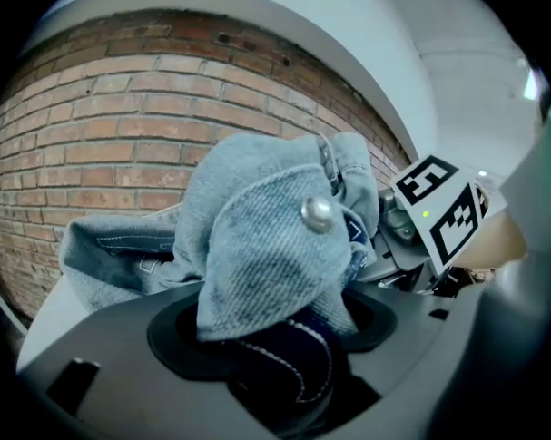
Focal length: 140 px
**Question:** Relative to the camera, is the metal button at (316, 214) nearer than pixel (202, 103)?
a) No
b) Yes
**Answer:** b) Yes

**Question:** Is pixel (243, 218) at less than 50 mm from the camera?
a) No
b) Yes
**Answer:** a) No

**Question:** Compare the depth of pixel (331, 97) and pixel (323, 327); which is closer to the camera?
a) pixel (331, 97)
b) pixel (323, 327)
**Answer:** b) pixel (323, 327)

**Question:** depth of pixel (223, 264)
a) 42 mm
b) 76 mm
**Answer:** b) 76 mm

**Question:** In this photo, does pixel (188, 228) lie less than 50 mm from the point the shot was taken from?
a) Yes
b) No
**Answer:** b) No

